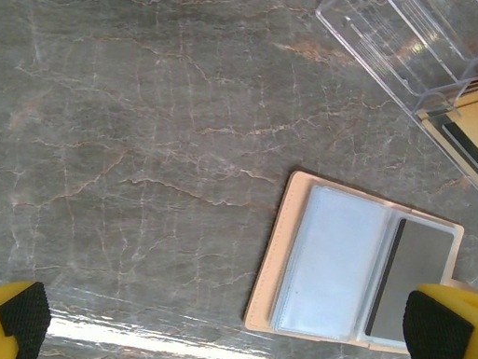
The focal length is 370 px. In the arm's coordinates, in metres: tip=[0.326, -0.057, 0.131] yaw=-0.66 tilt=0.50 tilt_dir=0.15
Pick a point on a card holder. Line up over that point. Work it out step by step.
Card holder: pixel (338, 261)
Where the gripper would land: (153, 207)
Gap right in the picture ≈ 0.118 m
Gap up in the picture ≈ -0.045 m
Picture right, in the arm's axes = (cos(yaw), sin(yaw)) = (cos(-0.66), sin(-0.66)) = (0.790, -0.613)
Picture up, in the arm's axes = (-sin(yaw), cos(yaw)) = (0.613, 0.790)
Move = gap right × picture right + gap up × picture up = 0.118 × (0.790, -0.613) + (-0.045) × (0.613, 0.790) = (0.066, -0.108) m
Target = tip + move = (0.326, -0.057) + (0.066, -0.108) = (0.392, -0.165) m
Distance to move = √(0.066² + (-0.108)²) = 0.127 m
Lined up before moving (within 0.02 m)? 0.127 ≥ 0.02, so no
